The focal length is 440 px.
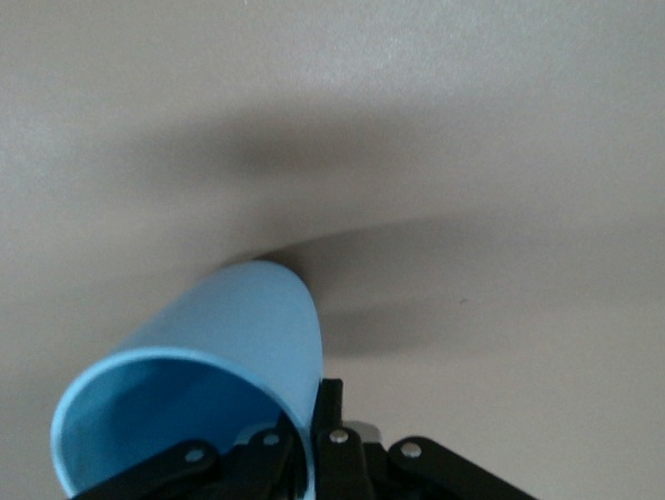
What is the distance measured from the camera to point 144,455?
15.7 cm

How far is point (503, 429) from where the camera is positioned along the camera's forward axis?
248 mm

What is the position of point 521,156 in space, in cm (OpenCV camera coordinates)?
(8.8, -4.3, 19.9)

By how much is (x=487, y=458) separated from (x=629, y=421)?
0.269 ft

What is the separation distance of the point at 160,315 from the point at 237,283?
0.033 metres

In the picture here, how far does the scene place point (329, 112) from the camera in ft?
0.651

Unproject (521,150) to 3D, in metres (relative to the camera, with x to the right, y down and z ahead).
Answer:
(0.087, -0.046, 0.198)

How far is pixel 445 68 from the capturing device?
0.620 ft

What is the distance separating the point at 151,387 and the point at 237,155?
4.25 inches

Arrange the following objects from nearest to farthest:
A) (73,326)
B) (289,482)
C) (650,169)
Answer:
(289,482)
(650,169)
(73,326)

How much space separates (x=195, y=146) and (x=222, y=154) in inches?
0.52

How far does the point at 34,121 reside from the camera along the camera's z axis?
209mm

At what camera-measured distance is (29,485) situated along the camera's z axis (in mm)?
284

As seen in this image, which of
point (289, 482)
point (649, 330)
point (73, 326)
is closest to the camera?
point (289, 482)

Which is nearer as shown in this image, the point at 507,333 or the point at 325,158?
the point at 325,158

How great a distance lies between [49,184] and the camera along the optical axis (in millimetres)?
218

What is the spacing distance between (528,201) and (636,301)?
0.081 metres

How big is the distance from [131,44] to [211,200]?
77 millimetres

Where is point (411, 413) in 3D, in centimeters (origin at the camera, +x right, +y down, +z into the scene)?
(4.5, 9.3, 24.8)

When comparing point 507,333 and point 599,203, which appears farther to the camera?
point 507,333

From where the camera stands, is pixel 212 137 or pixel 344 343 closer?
pixel 212 137

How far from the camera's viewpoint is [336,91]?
195 millimetres

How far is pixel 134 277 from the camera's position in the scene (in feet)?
0.760
